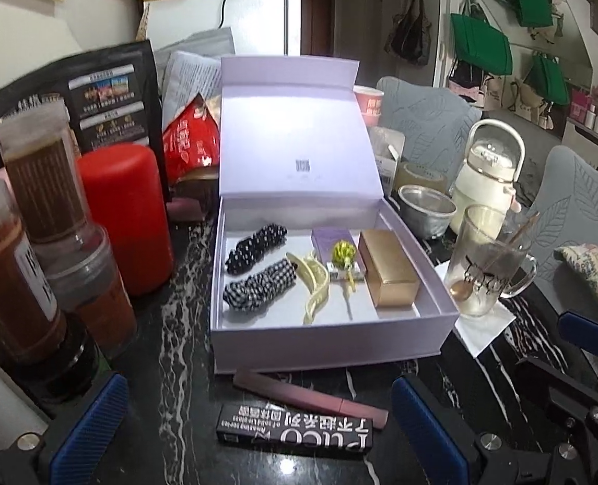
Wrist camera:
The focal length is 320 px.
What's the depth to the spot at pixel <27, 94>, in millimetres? 231 millimetres.
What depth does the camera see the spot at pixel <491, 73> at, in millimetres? 1561 millimetres.
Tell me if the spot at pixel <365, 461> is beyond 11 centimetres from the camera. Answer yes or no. Yes.
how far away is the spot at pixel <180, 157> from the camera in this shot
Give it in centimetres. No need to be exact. 42 centimetres.
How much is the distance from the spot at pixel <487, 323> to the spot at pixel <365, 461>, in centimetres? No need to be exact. 23 centimetres.
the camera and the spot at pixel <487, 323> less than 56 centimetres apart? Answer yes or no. Yes.
